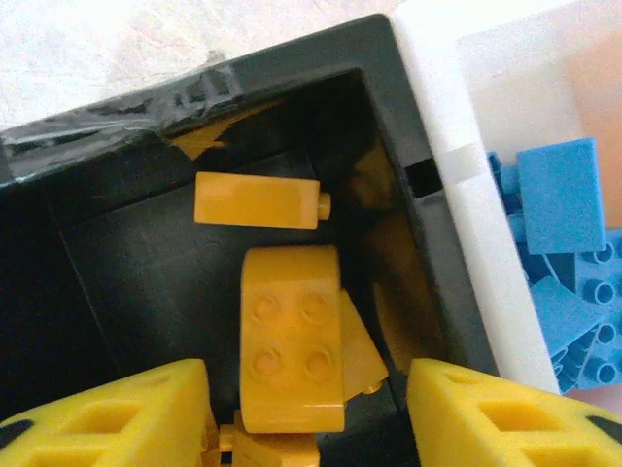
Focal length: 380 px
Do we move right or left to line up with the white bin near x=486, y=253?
right
